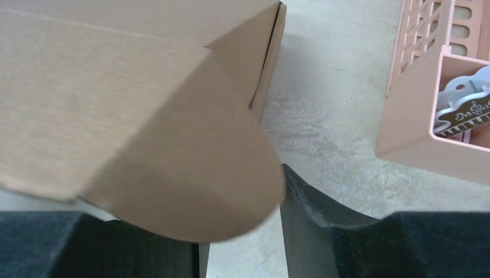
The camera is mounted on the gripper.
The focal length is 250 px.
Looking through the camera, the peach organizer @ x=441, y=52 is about 174 millimetres away.
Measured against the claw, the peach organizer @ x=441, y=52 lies right.
